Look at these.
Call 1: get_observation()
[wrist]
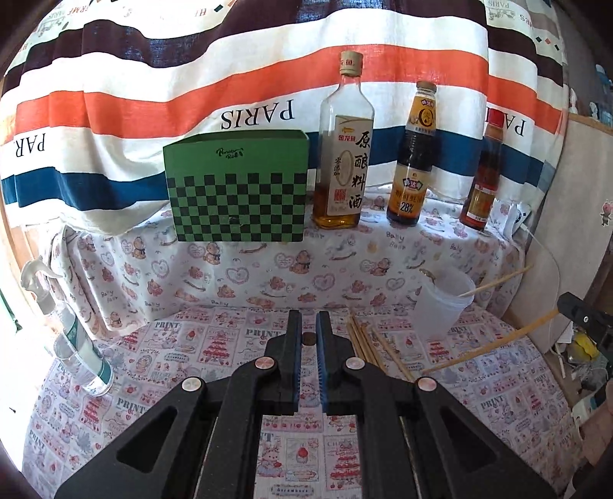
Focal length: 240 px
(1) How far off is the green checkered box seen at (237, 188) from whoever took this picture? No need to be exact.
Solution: 0.26m from the camera.
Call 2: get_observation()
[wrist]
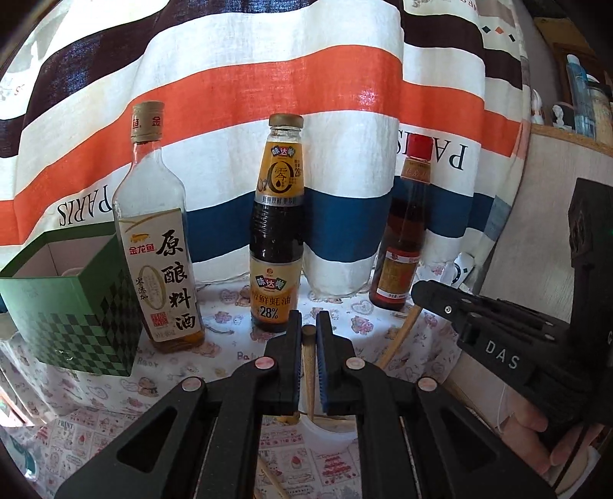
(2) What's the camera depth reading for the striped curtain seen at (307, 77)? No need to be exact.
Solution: 0.18m, roughly.
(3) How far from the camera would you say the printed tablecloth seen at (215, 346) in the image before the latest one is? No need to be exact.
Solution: The printed tablecloth seen at (215, 346) in the image before the latest one sits about 0.32m away.
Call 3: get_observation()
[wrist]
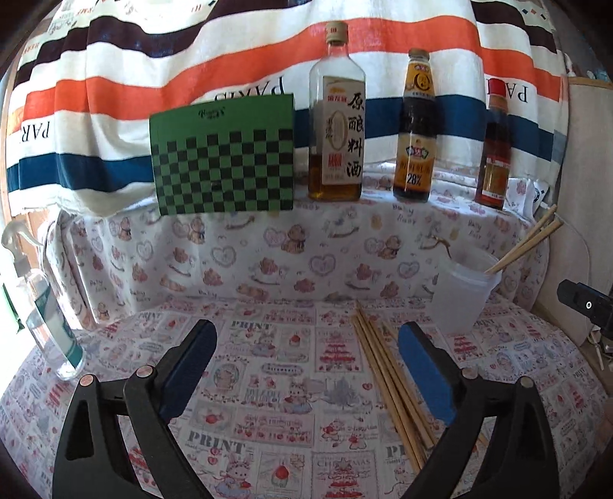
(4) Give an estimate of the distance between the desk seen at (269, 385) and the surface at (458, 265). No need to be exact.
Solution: That's roughly 0.25m.
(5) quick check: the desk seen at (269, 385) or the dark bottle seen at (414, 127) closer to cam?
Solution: I'd say the desk.
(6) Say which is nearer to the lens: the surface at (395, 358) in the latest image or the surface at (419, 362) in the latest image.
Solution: Looks like the surface at (419, 362) in the latest image.
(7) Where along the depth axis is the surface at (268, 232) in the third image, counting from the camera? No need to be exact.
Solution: Estimated at 0.29m.
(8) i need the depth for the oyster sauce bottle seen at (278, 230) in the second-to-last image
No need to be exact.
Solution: It's 0.23m away.
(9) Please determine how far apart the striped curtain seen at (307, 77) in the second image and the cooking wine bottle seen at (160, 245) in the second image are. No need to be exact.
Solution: That's roughly 0.21m.
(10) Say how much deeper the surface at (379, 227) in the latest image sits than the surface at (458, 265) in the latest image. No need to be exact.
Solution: Estimated 0.06m.
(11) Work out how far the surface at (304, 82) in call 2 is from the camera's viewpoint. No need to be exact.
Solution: Roughly 0.18m from the viewpoint.
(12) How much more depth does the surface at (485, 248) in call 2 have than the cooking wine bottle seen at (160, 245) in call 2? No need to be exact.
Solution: 0.13m behind.
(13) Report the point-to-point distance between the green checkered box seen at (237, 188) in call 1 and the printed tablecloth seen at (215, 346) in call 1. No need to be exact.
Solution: roughly 0.23m
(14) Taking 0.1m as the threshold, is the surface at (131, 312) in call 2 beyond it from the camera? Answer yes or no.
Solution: yes
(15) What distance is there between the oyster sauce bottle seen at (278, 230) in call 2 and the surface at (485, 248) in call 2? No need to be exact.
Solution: They're about 0.33m apart.
